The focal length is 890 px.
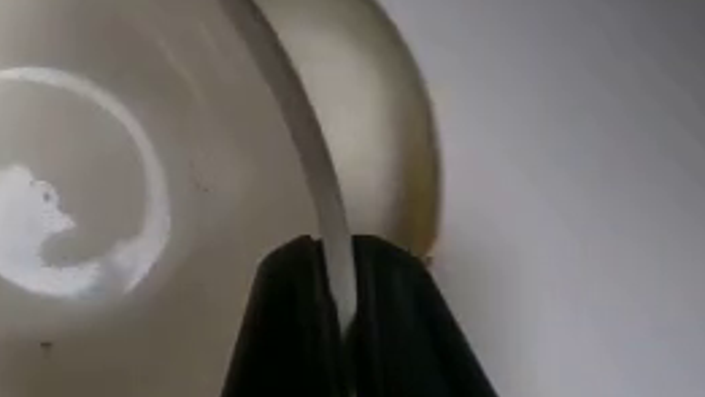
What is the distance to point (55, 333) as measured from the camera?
19.4 cm

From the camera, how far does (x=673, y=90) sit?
0.228 metres

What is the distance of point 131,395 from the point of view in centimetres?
18.5

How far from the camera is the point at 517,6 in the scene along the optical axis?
0.808ft

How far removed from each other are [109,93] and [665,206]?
5.23 inches

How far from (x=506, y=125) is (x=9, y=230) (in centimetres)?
12.8

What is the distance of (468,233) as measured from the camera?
233 millimetres

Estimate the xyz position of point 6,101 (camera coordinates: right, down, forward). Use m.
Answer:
(-0.075, -0.021, 0.189)

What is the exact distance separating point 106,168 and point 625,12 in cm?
13.7

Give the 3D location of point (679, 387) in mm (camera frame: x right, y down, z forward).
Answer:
(75, 44, 207)

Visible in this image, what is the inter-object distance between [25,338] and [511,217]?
0.404 ft

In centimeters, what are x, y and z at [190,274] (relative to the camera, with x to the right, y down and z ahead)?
(-3.4, 1.6, 18.3)

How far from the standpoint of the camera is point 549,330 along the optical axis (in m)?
0.219

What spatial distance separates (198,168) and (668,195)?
0.377 feet

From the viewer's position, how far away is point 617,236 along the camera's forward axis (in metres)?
0.221

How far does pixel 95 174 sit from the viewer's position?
0.190m

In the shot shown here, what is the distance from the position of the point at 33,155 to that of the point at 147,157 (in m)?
0.027

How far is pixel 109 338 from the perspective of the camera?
0.626 ft
